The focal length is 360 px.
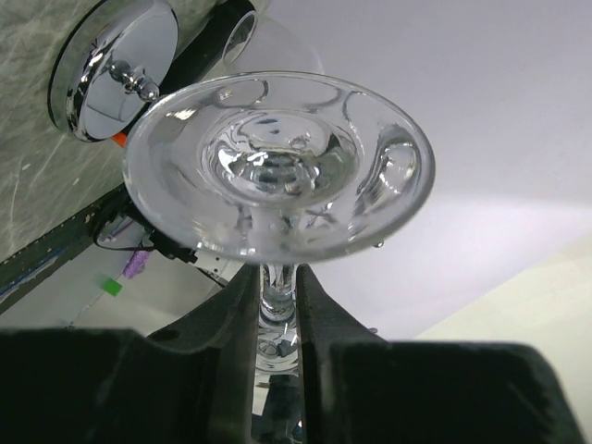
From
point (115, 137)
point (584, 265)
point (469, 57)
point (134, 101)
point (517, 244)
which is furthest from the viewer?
point (584, 265)

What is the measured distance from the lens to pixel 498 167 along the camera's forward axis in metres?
0.791

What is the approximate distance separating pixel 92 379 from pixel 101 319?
1434 millimetres

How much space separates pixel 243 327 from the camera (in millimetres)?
87

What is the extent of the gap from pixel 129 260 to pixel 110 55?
2.979ft

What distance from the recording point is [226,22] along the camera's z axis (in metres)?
0.441

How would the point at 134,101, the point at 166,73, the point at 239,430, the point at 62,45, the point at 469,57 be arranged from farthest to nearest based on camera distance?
the point at 469,57, the point at 166,73, the point at 134,101, the point at 62,45, the point at 239,430

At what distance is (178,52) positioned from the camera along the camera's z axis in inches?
16.82

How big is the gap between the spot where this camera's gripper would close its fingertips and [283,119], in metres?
0.062

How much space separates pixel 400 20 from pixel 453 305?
0.747 meters

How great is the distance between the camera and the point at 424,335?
111.2 cm

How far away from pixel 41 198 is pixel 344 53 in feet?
1.958

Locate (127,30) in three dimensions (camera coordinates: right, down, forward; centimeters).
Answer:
(-12.9, -15.0, 27.6)

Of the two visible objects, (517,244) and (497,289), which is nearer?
(517,244)

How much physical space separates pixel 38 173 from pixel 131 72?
127mm

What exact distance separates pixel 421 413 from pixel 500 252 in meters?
1.012

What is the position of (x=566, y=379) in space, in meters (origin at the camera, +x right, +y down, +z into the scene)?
(0.887, 0.507, 1.169)

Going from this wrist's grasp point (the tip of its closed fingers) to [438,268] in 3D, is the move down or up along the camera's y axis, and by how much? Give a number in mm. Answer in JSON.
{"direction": "down", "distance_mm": 100}

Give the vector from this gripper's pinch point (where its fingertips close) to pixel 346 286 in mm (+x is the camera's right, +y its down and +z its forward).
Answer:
(153, 158, 881)

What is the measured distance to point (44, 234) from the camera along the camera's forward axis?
1.393ft

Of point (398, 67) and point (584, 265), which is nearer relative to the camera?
point (398, 67)

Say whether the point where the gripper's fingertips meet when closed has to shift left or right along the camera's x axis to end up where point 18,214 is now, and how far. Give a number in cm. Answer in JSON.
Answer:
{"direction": "left", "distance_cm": 25.7}

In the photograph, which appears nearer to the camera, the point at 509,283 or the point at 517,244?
the point at 517,244

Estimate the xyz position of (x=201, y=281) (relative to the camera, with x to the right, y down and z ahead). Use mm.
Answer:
(-312, 191, 1206)

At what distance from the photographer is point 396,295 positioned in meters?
1.028

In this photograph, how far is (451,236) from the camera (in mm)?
901

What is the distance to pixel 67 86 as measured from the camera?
0.881 ft
